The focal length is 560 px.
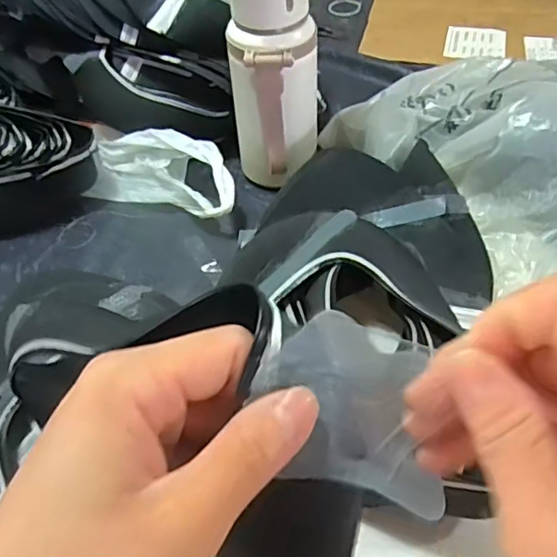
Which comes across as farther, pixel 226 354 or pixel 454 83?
pixel 454 83

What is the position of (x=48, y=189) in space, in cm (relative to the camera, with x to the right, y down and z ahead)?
(-22.5, -8.7, 54.9)

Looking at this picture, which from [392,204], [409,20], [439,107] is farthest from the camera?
[409,20]

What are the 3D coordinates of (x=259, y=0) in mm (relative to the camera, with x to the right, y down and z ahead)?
(-16, -229, 454)

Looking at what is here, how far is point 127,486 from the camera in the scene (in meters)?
0.158

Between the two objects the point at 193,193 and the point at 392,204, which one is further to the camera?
the point at 193,193

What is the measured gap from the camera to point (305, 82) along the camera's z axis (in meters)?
0.511

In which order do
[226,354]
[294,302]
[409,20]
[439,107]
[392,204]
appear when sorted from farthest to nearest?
[409,20], [439,107], [392,204], [294,302], [226,354]

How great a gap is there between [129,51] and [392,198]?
1.093 feet

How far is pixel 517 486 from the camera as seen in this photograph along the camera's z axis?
0.150 m

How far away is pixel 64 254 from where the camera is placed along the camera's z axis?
52.8 centimetres

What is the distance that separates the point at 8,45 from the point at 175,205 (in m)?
0.271

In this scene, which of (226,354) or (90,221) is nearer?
(226,354)

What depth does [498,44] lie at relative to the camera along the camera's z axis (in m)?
0.745

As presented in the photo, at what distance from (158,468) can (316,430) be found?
0.168ft

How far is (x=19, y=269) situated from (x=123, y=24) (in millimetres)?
276

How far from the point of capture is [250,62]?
468 millimetres

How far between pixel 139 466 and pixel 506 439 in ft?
0.338

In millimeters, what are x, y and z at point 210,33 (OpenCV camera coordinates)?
(-71, -256, 577)

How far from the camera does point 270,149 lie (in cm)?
52.9

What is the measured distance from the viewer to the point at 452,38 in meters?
0.765

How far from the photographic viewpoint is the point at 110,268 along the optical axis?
0.513 meters

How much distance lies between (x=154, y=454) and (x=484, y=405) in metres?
0.097
